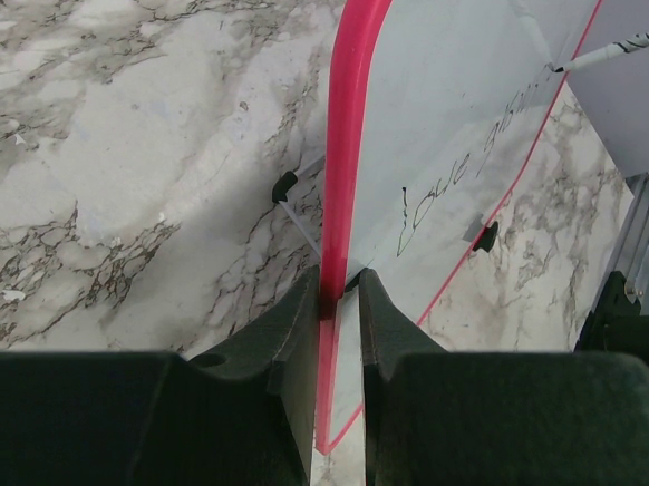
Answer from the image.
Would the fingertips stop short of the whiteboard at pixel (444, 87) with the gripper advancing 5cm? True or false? false
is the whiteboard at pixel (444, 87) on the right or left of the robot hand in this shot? right
